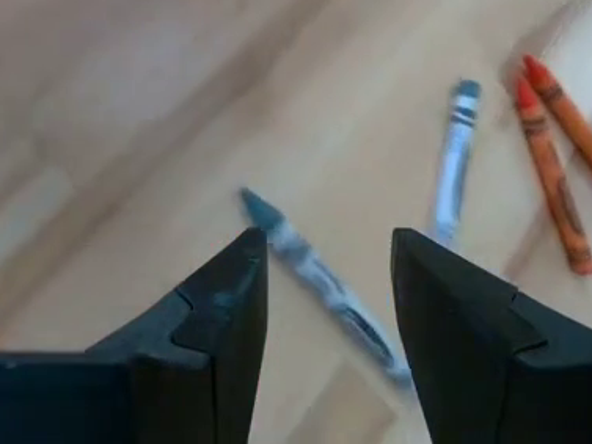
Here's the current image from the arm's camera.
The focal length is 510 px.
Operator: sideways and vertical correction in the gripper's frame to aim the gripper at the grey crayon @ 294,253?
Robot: left: 0.9 cm and down: 2.3 cm
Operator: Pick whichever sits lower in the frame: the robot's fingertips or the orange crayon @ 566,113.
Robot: the robot's fingertips
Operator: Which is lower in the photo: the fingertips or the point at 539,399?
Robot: the point at 539,399
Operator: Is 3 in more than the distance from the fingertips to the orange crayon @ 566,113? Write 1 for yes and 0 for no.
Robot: 0
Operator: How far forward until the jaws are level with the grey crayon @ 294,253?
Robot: ~4.1 cm
